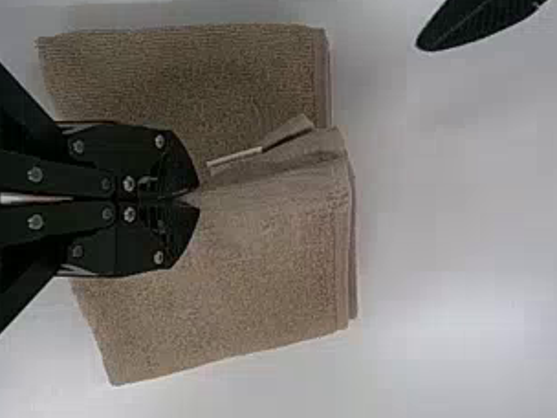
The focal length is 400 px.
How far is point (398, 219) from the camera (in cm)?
32.9
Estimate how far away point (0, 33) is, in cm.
23.3
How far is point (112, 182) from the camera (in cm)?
15.1
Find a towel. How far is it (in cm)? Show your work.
Location: (248, 272)
Edge pixels: (182, 29), (229, 355)
Span in the image = √((229 − 182)² + (355 − 29)²) = 329 px
True span ≈ 21.0 cm
Distance = focal length × true span ÷ span in the image = 400 × 21.0 ÷ 329 = 25.5 cm
